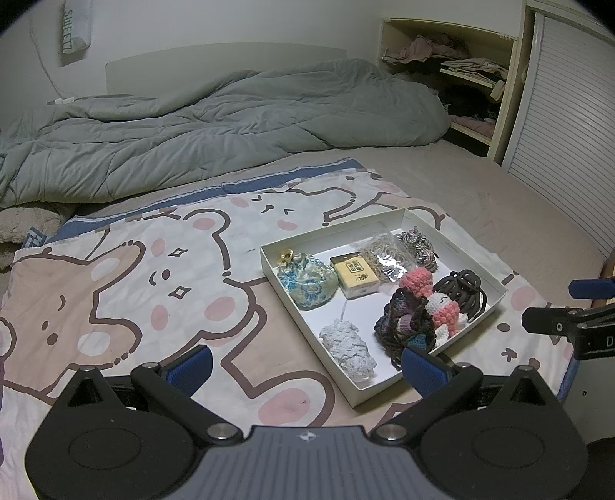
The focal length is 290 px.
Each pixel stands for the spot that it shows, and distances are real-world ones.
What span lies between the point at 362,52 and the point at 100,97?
52.64 inches

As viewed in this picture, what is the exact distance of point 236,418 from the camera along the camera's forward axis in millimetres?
293

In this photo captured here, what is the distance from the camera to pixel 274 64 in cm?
105.1

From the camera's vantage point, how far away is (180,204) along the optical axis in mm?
600

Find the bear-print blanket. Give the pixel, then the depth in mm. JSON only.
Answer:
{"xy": [134, 293], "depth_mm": 414}

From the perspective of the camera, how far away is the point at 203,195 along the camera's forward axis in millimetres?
649

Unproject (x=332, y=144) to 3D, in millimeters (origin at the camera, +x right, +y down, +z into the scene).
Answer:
(89, -473, 918)

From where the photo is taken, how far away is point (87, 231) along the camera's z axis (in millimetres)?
503

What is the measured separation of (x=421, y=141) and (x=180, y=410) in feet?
4.19

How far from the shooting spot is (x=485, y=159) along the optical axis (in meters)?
0.98

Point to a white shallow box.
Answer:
(269,265)

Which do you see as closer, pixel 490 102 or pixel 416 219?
pixel 416 219

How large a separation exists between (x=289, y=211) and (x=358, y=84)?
0.93 meters

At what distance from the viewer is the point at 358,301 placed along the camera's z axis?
1.410 ft

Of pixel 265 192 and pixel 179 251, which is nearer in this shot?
pixel 179 251

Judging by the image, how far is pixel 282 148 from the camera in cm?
84.1

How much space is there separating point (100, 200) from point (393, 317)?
0.77 m

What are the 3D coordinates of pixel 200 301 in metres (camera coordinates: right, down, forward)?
(-0.160, 0.032, 0.411)

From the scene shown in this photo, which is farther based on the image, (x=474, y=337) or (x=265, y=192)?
(x=265, y=192)
